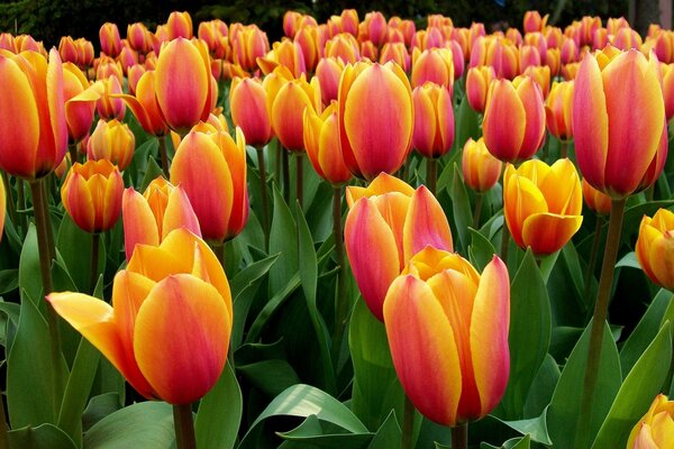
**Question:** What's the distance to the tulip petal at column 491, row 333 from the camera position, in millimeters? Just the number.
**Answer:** 477

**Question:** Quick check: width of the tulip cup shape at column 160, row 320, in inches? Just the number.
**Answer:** 2.2

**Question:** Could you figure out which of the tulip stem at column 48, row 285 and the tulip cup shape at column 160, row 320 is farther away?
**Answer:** tulip stem

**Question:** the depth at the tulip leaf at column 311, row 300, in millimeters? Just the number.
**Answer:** 744

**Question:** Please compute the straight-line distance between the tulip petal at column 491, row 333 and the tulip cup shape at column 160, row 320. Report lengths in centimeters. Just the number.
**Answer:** 11.9

